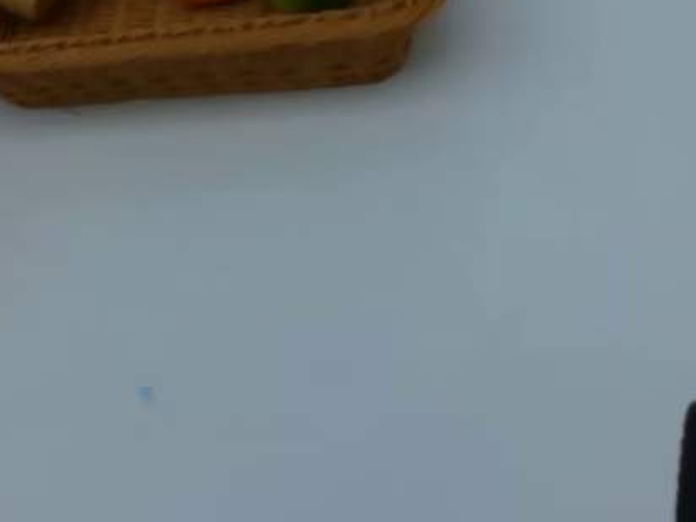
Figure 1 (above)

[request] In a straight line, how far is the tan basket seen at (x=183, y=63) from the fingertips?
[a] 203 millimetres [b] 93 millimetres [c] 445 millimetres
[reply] c
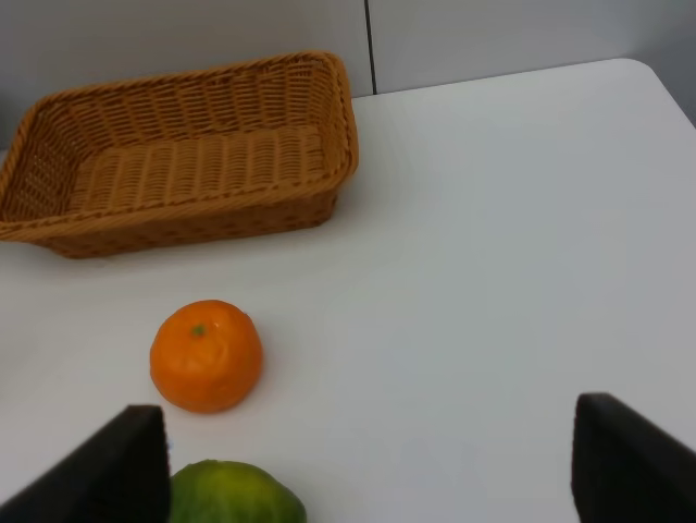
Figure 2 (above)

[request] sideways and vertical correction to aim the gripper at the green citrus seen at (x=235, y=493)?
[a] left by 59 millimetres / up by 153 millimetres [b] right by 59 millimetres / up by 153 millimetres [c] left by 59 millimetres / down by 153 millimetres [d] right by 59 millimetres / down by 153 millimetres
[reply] c
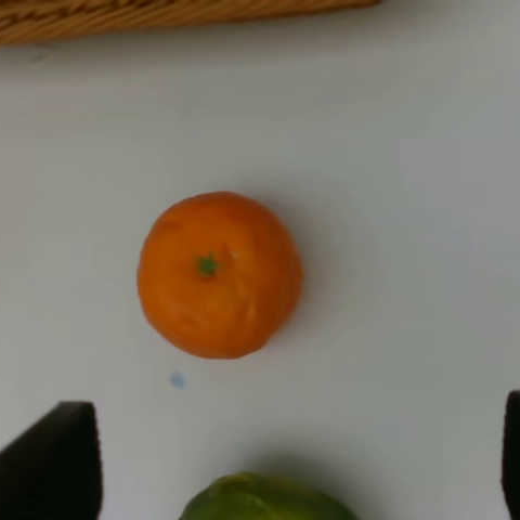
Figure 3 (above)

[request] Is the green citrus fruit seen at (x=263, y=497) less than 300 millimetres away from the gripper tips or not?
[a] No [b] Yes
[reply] b
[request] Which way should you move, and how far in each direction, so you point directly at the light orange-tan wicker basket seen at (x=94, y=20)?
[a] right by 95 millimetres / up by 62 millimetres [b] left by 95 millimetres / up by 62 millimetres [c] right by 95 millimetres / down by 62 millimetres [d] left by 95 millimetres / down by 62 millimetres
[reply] b
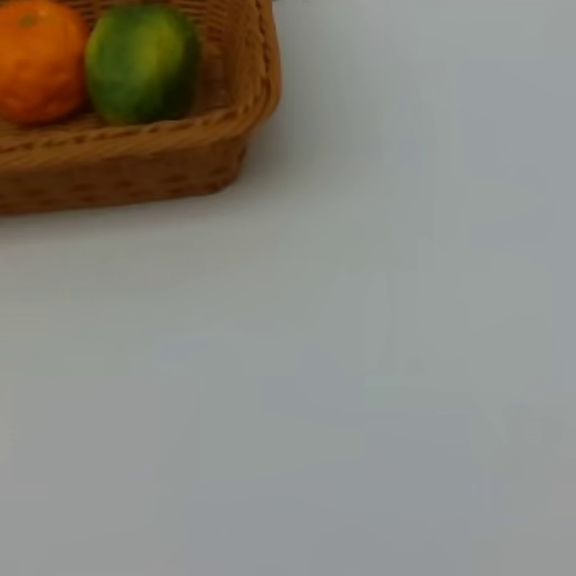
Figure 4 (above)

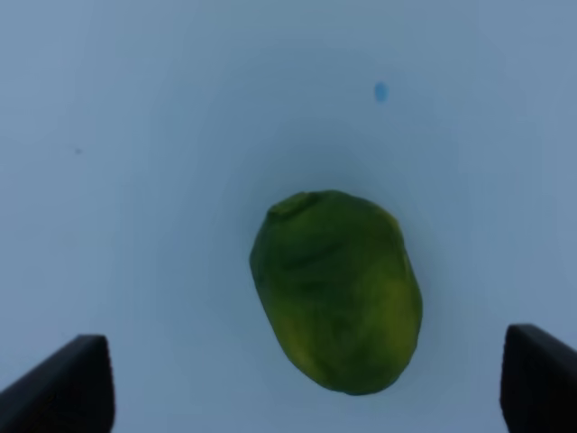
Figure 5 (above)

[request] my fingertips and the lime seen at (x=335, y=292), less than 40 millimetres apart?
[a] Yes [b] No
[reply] b
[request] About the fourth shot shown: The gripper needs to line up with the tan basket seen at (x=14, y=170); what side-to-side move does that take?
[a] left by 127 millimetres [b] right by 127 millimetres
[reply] a
